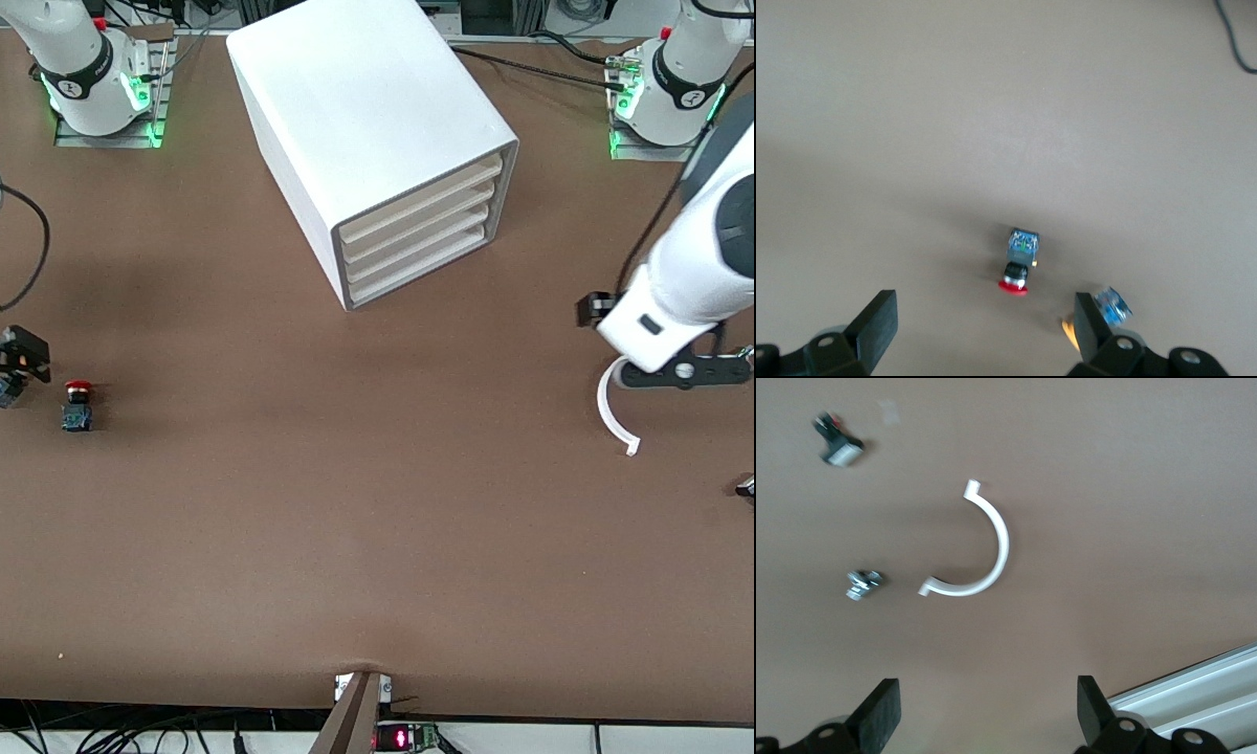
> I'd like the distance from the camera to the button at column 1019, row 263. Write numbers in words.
thirty-six centimetres
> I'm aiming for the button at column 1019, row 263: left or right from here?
right
